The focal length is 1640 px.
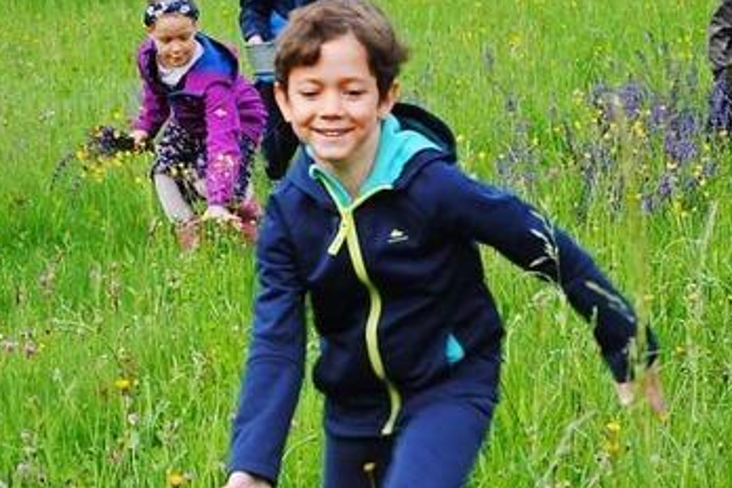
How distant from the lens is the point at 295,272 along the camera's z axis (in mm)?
3169

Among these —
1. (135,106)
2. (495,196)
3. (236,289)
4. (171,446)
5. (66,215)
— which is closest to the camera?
(495,196)

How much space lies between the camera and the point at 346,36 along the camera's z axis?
310 cm

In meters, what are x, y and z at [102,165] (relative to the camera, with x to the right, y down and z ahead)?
(-1.25, -0.37, 7.70)

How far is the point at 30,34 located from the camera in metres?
12.9

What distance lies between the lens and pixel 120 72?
1116 cm

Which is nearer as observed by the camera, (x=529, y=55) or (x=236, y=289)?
(x=236, y=289)

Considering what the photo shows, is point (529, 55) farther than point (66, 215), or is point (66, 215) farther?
point (529, 55)

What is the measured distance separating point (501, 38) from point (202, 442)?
641cm

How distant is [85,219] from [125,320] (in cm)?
190

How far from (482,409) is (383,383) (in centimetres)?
20

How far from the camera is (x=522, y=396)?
4309 mm

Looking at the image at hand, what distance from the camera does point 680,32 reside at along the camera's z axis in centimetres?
1000

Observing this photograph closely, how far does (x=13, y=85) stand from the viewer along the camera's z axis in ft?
35.2

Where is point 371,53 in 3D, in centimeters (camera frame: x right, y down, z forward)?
(1, -36, 312)

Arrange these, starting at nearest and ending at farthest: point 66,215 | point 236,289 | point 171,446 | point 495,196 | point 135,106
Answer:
1. point 495,196
2. point 171,446
3. point 236,289
4. point 66,215
5. point 135,106

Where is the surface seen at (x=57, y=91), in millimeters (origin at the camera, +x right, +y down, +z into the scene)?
(-1980, -978, 10457)

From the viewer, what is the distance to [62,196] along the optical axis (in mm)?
7492

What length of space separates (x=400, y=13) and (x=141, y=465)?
26.4ft

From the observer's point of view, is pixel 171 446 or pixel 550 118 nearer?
pixel 171 446

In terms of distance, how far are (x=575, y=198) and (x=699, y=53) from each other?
307cm

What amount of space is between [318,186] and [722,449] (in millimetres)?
1377

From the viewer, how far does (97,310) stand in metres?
5.51
